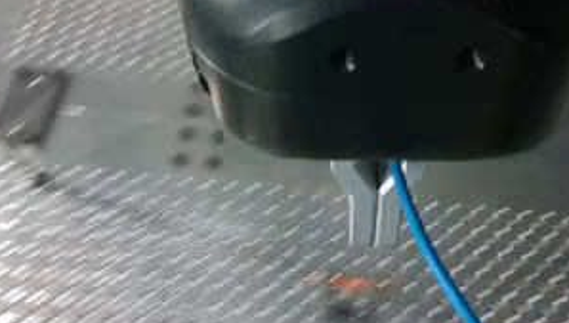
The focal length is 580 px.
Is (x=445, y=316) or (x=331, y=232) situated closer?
(x=445, y=316)

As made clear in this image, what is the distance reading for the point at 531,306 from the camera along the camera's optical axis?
44.4 cm

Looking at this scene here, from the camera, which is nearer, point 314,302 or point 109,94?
point 314,302

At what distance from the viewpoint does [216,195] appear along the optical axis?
1.697 ft

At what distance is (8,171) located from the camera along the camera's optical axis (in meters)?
0.54

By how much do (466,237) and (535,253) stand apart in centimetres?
5.8

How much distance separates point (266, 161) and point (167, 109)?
0.12 metres

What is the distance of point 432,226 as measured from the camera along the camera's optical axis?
490 millimetres

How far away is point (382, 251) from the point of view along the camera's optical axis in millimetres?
478

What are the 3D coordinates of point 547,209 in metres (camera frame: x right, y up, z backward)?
(0.231, -0.042, -0.495)

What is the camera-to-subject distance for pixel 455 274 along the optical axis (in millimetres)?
464

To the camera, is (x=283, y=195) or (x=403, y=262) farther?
(x=283, y=195)

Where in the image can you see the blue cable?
(453, 295)

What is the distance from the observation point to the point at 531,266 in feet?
1.52

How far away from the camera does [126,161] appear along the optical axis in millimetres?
543

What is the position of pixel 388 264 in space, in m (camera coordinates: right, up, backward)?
(0.086, -0.085, -0.471)

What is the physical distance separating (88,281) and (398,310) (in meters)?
0.25

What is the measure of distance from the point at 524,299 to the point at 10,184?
449 mm
